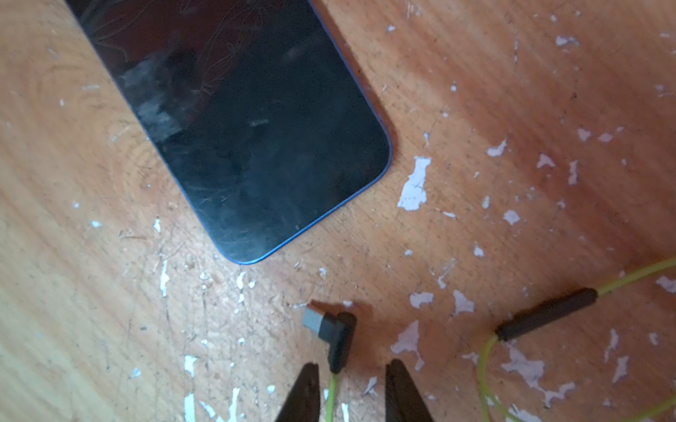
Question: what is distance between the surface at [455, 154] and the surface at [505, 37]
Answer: 4.4 centimeters

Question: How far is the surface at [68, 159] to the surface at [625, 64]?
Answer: 21.0 centimeters

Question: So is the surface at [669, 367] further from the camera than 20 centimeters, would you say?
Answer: No

